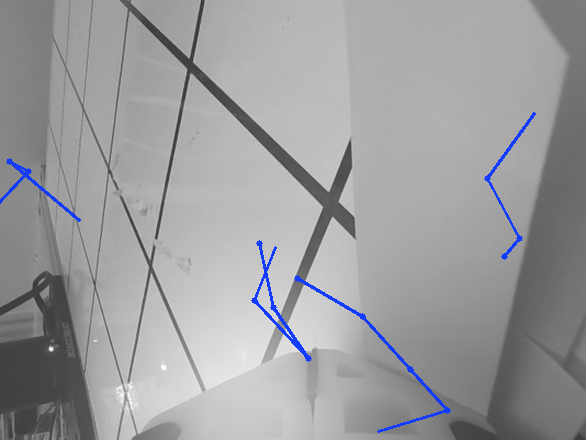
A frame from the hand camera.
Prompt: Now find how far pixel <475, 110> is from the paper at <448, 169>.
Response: 1.0 cm

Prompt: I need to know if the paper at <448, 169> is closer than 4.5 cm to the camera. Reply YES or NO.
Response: NO

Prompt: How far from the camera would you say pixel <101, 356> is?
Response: 32.2 cm

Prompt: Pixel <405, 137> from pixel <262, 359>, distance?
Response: 8.3 cm

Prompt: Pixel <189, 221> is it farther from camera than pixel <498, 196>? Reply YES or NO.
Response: YES

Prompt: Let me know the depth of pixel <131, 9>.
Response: 23.3 cm

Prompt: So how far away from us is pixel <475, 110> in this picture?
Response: 6.6 cm

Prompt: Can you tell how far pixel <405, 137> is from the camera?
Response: 7.7 cm

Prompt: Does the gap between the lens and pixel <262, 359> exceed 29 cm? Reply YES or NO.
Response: NO

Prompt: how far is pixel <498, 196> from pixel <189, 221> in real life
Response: 13.2 cm

